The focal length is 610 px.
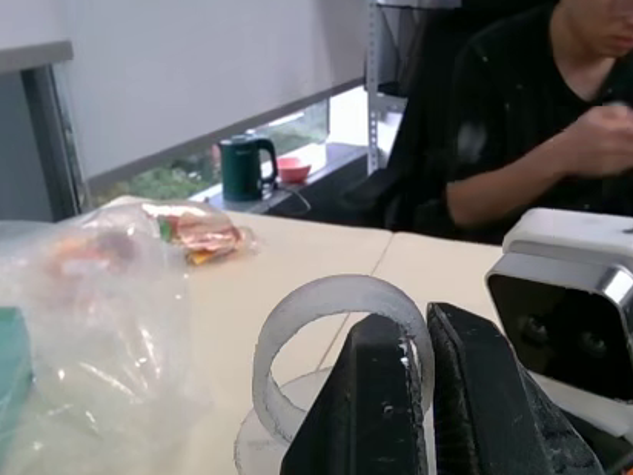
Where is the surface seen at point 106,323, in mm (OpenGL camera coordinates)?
(-150, -62, -445)

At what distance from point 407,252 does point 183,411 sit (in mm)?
347

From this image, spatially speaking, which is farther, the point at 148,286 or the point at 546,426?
the point at 148,286

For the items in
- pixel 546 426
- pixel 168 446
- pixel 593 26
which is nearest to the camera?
pixel 546 426

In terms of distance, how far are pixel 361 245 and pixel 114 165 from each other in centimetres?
55.9

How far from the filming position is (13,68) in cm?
87.2

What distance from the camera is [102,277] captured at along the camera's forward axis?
454mm

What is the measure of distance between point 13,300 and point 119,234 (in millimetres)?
85

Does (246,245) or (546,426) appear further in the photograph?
(246,245)

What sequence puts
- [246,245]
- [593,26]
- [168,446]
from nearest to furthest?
1. [168,446]
2. [246,245]
3. [593,26]

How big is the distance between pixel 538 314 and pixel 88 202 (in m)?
0.97

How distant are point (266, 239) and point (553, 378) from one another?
1.815ft

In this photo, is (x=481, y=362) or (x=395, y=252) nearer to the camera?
(x=481, y=362)

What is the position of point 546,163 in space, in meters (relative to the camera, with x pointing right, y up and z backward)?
(0.334, 0.108, -0.882)

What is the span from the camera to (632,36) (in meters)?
0.85

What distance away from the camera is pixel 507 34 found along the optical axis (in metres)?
0.95

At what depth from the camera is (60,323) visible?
43.7cm

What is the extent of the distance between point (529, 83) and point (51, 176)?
751 millimetres

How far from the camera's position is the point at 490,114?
947 mm

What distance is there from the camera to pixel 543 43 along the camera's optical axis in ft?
3.04

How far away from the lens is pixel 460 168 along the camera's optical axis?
3.217 ft

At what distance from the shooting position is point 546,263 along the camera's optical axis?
156mm

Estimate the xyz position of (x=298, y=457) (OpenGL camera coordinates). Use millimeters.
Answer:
(-2, -25, -69)
